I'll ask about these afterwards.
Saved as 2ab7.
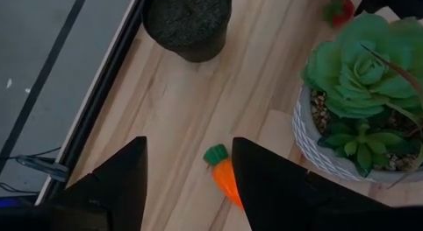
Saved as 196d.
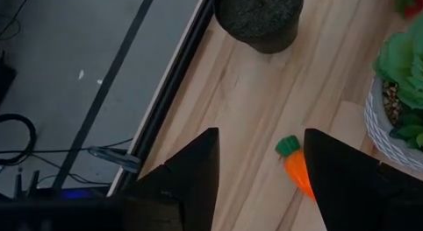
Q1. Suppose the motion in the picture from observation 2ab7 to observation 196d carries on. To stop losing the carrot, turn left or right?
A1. right

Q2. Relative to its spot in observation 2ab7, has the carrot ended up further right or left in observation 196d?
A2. right

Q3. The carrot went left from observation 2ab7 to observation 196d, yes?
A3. no

